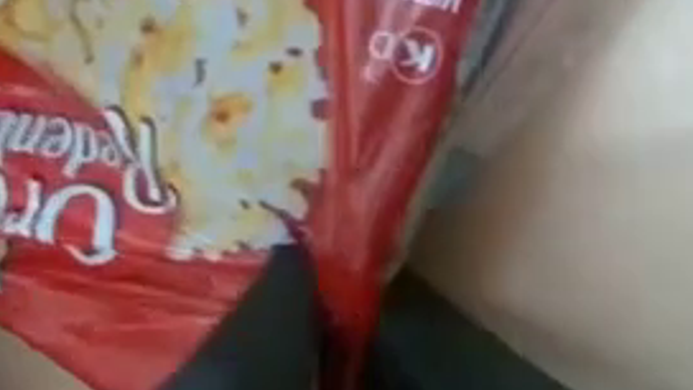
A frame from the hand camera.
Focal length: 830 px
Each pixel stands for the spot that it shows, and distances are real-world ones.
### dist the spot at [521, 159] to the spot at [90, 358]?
7.0 cm

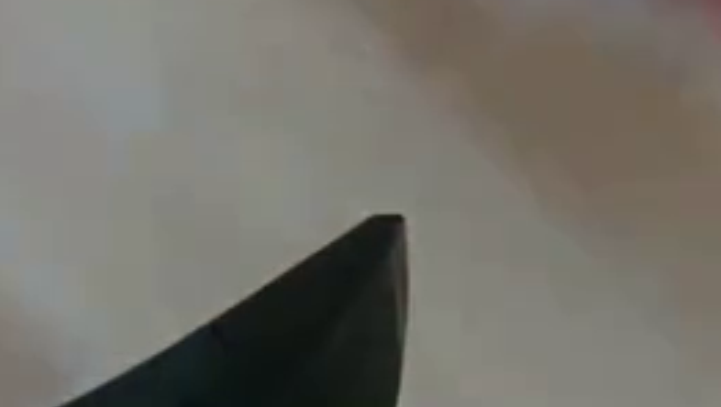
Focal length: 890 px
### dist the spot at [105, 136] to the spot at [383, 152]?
5.6 cm

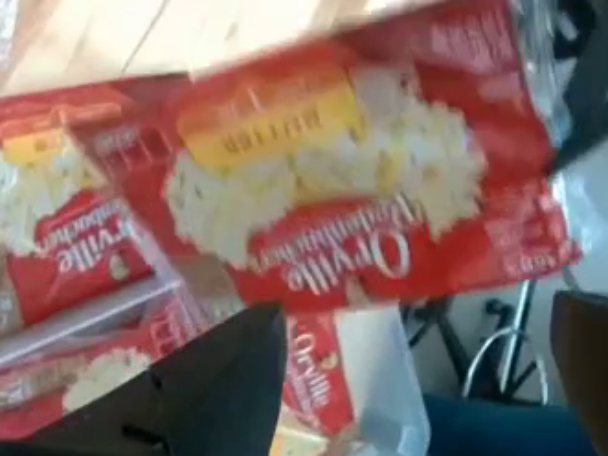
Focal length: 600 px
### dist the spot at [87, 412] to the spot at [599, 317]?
6.8 cm

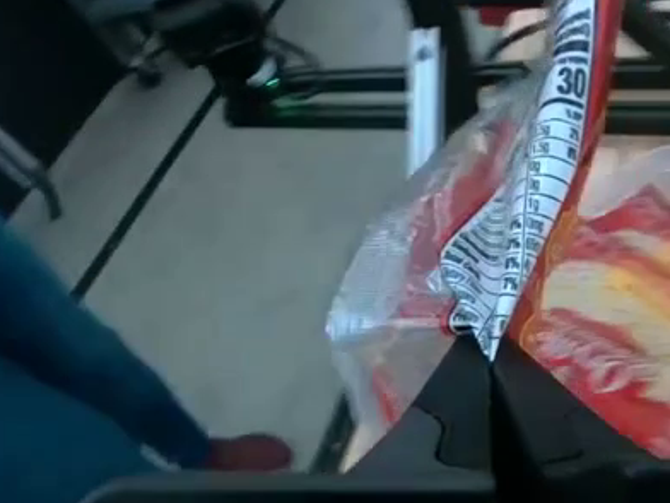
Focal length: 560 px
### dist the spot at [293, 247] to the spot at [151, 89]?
146.7 cm

